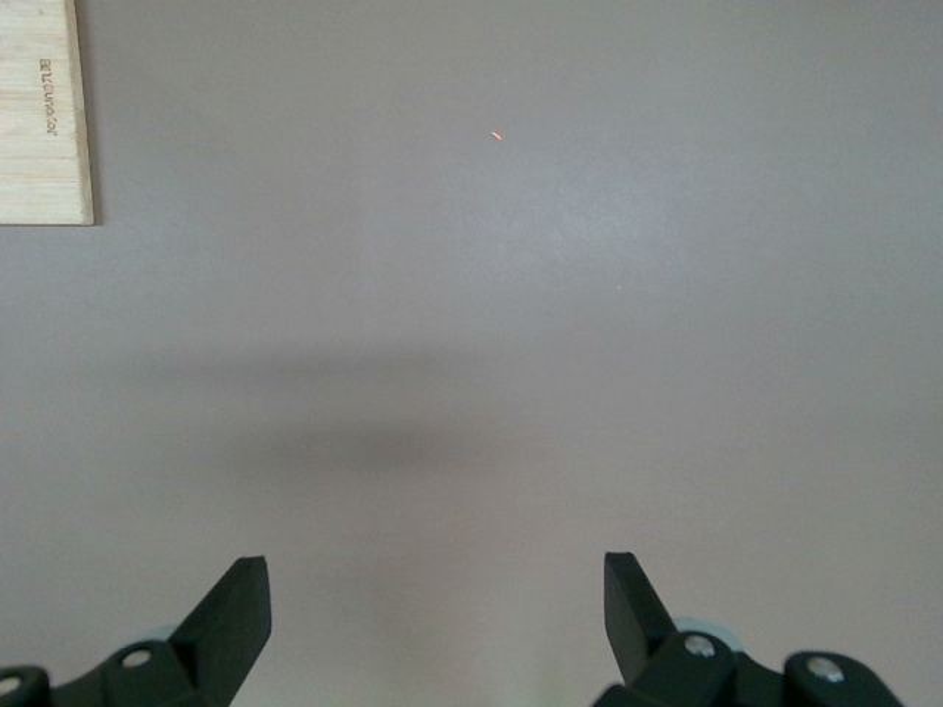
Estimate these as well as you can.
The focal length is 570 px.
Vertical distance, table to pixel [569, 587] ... 0.0 centimetres.
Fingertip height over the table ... 43.5 centimetres.
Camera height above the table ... 58.8 centimetres.
